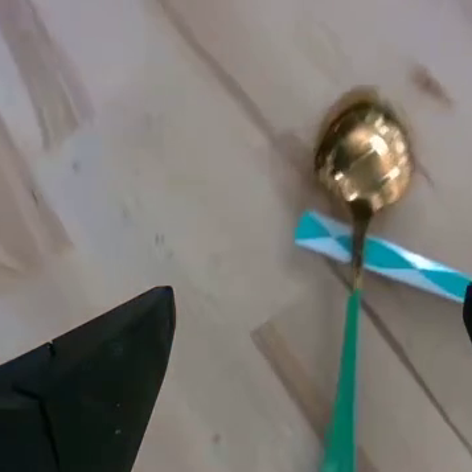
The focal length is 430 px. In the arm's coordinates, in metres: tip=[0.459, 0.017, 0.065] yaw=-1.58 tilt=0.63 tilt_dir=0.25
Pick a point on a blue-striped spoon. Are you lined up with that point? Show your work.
Blue-striped spoon: pixel (380, 258)
Going straight down, the gripper lands at: (346, 322)
Offset right in the picture: about 0.014 m
Offset up in the picture: about 0.024 m
Picture right, in the arm's axes = (cos(yaw), sin(yaw)) = (cos(-1.58), sin(-1.58)) = (-0.009, -1.000)
Picture up, in the arm's axes = (-sin(yaw), cos(yaw)) = (1.000, -0.009)
Move = offset right * picture right + offset up * picture up = 0.014 * (-0.009, -1.000) + 0.024 * (1.000, -0.009) = (0.024, -0.014) m
New position = tip + move = (0.459, 0.017) + (0.024, -0.014) = (0.483, 0.003) m
Length of the move = sqrt(0.024^2 + (-0.014)^2) = 0.028 m
Lined up (within 0.02 m)? 0.028 >= 0.02, so no
